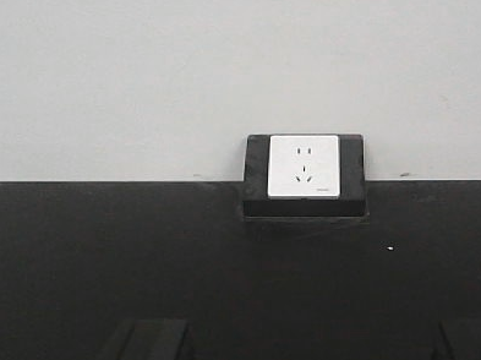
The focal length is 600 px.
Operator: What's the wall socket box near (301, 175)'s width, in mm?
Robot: 146 mm or so.
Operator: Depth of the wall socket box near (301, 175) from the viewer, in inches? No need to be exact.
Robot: Looks like 29 in.
